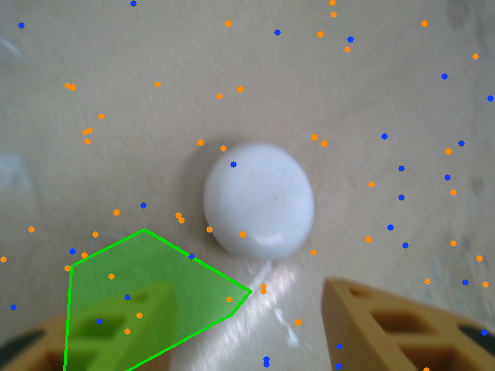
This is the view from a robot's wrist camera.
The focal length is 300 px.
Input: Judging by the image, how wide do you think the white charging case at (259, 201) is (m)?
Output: 0.046 m
